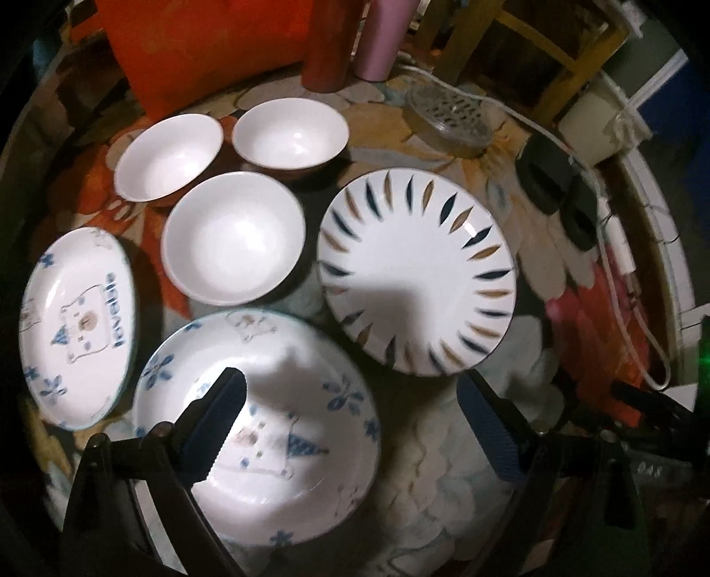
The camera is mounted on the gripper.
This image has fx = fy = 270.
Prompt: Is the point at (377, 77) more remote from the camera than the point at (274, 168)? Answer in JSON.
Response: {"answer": true}

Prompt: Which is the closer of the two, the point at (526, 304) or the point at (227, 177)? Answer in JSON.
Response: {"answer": "point at (227, 177)"}

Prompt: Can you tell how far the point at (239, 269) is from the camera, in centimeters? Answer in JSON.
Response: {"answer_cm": 20.8}

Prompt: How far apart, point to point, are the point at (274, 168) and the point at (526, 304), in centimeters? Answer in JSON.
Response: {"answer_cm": 30.6}

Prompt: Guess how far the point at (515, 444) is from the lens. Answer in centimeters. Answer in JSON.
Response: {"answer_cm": 6.2}

